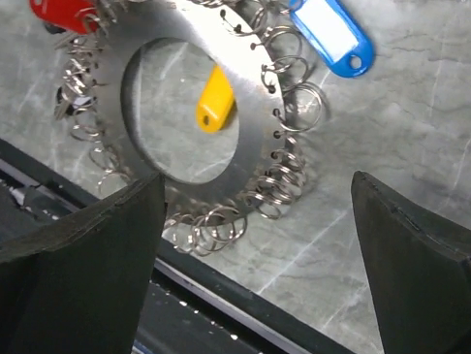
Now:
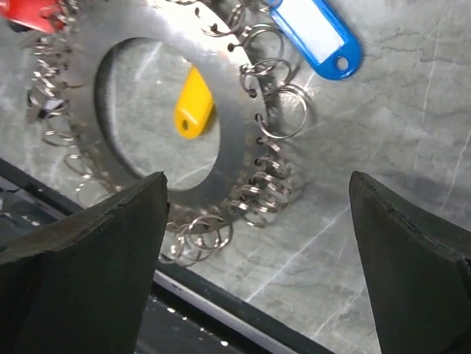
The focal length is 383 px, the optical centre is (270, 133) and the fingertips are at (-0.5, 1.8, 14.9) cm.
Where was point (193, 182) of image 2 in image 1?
[210, 176]
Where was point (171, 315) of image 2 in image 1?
[182, 308]
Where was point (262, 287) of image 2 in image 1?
[273, 279]
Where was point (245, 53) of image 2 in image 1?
[266, 52]
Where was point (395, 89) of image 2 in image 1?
[405, 86]
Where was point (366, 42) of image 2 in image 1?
[378, 42]
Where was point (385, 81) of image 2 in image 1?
[395, 79]
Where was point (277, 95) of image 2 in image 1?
[294, 92]
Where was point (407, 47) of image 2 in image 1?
[416, 47]
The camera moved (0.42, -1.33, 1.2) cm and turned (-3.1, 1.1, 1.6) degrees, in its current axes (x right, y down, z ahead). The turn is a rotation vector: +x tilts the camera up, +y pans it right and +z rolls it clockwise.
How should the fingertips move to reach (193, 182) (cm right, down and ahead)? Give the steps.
In image 1: (210, 176)
Lens distortion: small
Without the rotation = (210, 176) rotated by (3.1, -1.1, -1.6) degrees = (204, 157)
Disparity in y = 157 - 182 = -25 px
Pixels from centre = 157 - 133 = 24 px
Depth = (focal length * move down - pixels from centre * move ahead) / disparity = (383 * (-1.33) - 24 * 1.2) / (-25) = (-509.39 - 28.8) / (-25) = -538.19 / (-25) = 21.5 cm
Right of the camera = (x - centre x) * depth / focal length = (193 - 270) * 21.5 / 383 = -4.3 cm
Down from the camera = (y - centre y) * depth / focal length = (182 - 133) * 21.5 / 383 = 2.8 cm
Offset = (right, down, depth) - fingertips = (-4.3, 2.8, 21.5) - (-0.5, 1.8, 14.9) = (-3.8, 1.0, 6.6) cm
Would closing now pinch that exact spot? no
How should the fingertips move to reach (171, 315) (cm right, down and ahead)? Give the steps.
In image 1: (182, 308)
Lens distortion: small
Without the rotation = (182, 308) rotated by (3.1, -1.1, -1.6) degrees = (181, 287)
Disparity in y = 287 - 315 = -28 px
Pixels from centre = 287 - 133 = 154 px
Depth = (focal length * move down - pixels from centre * move ahead) / disparity = (383 * (-1.33) - 154 * 1.2) / (-28) = (-509.39 - 184.8) / (-28) = -694.19 / (-28) = 24.8 cm
Right of the camera = (x - centre x) * depth / focal length = (171 - 270) * 24.8 / 383 = -6.4 cm
Down from the camera = (y - centre y) * depth / focal length = (315 - 133) * 24.8 / 383 = 11.8 cm
Offset = (right, down, depth) - fingertips = (-6.4, 11.8, 24.8) - (-0.5, 1.8, 14.9) = (-5.9, 10.0, 9.9) cm
Would closing now pinch that exact spot? no
